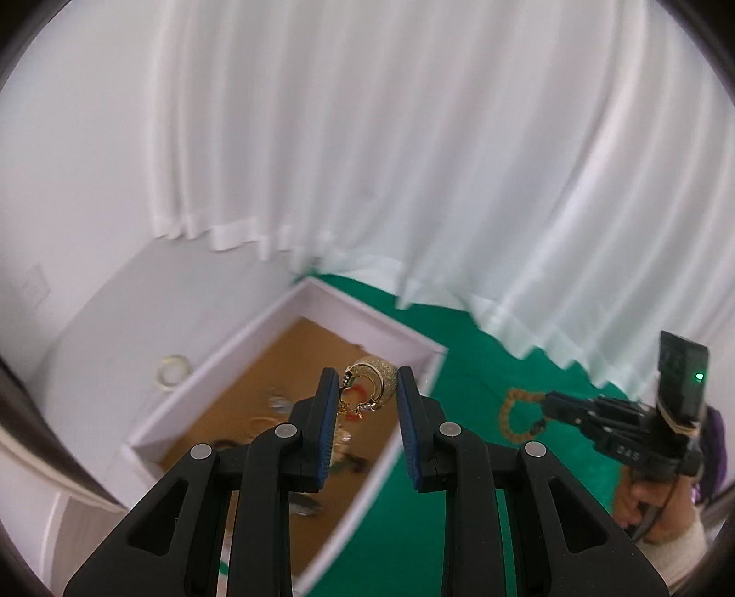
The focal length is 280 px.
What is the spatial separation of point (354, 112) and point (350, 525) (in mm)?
699

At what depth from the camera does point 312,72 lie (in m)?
0.437

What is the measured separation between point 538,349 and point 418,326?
1.258ft

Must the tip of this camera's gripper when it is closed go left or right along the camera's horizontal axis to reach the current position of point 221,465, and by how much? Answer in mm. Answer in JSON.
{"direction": "left", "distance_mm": 39}

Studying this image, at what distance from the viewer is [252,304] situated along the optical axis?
616mm

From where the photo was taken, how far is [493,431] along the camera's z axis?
493mm

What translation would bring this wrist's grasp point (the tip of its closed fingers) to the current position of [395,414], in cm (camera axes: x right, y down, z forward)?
(5.9, 16.8, 35.8)

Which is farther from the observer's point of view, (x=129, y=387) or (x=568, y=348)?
(x=568, y=348)

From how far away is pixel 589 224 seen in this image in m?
0.459

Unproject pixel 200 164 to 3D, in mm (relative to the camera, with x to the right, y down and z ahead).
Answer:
(-432, -368, 597)

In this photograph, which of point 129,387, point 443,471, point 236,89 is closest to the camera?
point 443,471

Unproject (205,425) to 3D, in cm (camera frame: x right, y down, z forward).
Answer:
(-25.8, 19.9, 38.1)

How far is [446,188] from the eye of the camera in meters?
0.538

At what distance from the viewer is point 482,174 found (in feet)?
1.672

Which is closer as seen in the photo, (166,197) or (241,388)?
(241,388)

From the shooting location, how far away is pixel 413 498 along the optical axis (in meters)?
0.371

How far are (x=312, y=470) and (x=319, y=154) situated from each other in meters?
0.609

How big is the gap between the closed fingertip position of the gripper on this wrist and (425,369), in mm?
358

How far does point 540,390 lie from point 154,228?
1.205 m

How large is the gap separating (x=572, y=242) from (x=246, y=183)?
796mm

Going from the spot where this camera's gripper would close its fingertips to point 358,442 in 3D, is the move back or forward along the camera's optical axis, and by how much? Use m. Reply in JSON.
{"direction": "forward", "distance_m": 0.305}

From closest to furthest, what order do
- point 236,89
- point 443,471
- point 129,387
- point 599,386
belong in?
point 443,471 → point 129,387 → point 236,89 → point 599,386

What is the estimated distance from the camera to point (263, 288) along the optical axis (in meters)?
0.658

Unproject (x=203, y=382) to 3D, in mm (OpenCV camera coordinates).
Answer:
(-244, 120, 373)

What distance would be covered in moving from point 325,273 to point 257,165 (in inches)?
12.99

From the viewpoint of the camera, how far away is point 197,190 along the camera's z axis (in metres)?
0.647
